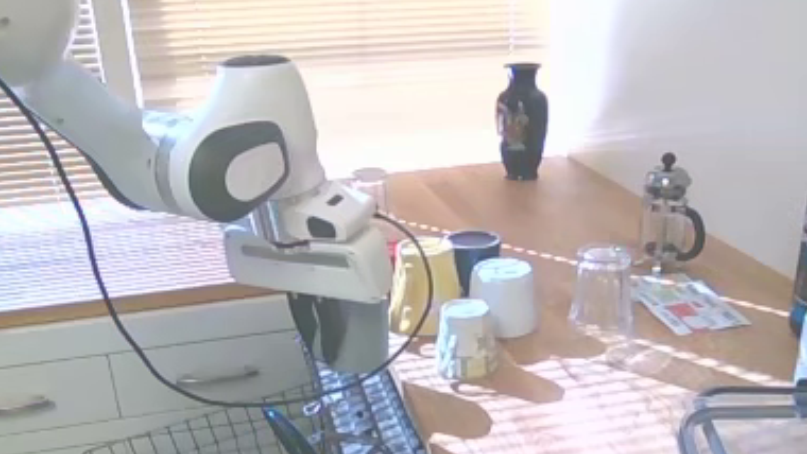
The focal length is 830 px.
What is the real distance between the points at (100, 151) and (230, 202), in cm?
14.0
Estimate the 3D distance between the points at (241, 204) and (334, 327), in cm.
23.6
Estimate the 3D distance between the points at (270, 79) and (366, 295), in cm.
23.5
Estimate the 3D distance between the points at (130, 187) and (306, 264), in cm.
19.6
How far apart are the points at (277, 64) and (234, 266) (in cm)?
25.5
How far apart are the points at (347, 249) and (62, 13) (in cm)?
34.4
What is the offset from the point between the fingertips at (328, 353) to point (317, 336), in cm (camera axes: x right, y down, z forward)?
-1.1, -2.0, -1.6
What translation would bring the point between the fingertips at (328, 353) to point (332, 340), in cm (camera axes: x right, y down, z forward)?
0.6, -1.6, -2.5
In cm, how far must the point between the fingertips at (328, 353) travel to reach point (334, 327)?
4.3
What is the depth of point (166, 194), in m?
0.748
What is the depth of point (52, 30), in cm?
57.5
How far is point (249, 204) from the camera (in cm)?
74.8
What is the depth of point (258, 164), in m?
0.745
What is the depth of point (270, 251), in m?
0.896
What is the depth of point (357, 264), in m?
0.829
